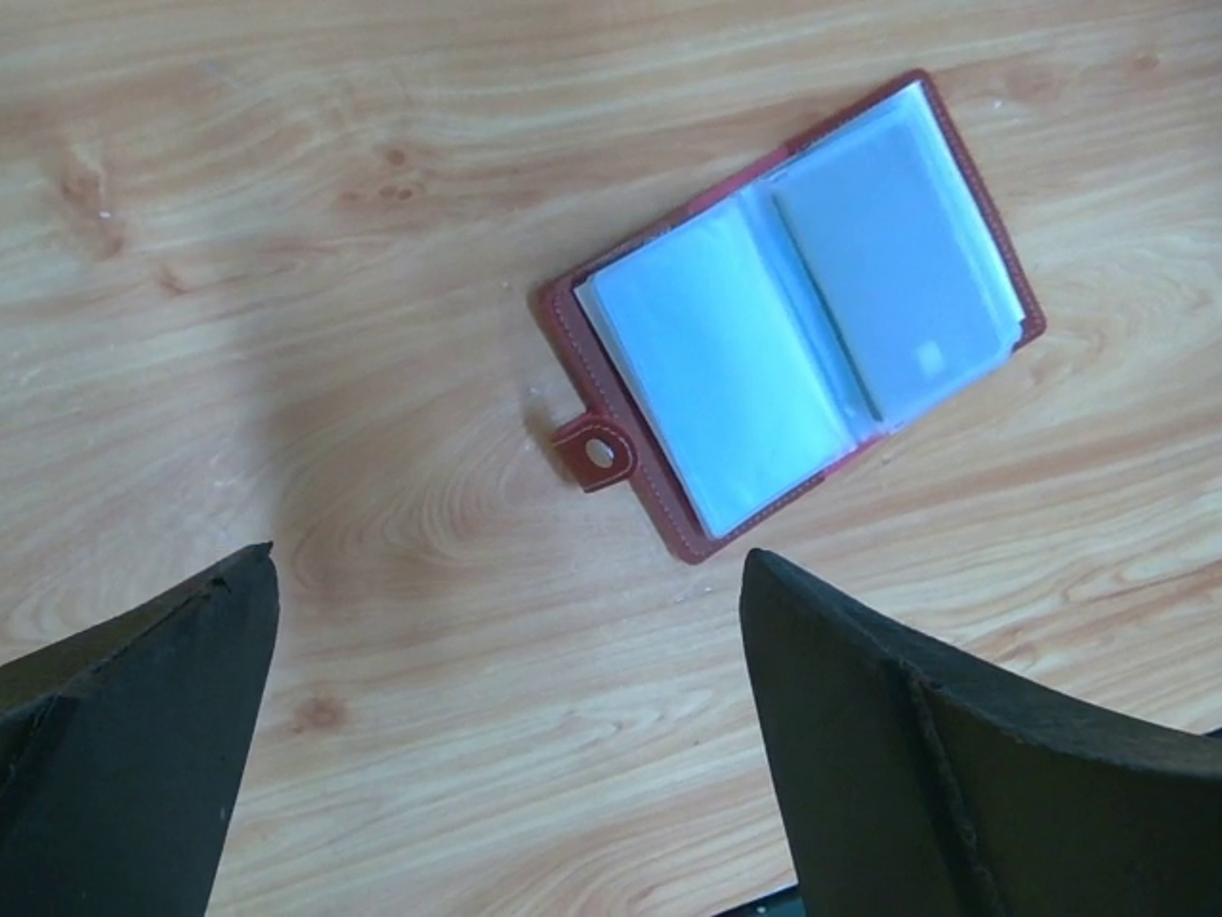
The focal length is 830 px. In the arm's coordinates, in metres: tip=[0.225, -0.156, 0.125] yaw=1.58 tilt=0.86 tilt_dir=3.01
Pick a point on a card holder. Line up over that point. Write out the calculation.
Card holder: pixel (638, 434)
Spot straight below the gripper: (449, 504)
Gap right in the image ≈ 0.059 m
Gap up in the image ≈ 0.023 m
Image right, in the arm's axes = (cos(yaw), sin(yaw)) = (cos(1.58), sin(1.58)) = (-0.009, 1.000)
Image up, in the arm's axes = (-sin(yaw), cos(yaw)) = (-1.000, -0.009)
Move = gap right × image right + gap up × image up = 0.059 × (-0.009, 1.000) + 0.023 × (-1.000, -0.009) = (-0.024, 0.059) m
New position = tip + move = (0.225, -0.156) + (-0.024, 0.059) = (0.201, -0.097) m
Length of the move = √((-0.024)² + 0.059²) = 0.064 m
Lined up already (within 0.02 m)? 0.064 ≥ 0.02, so no
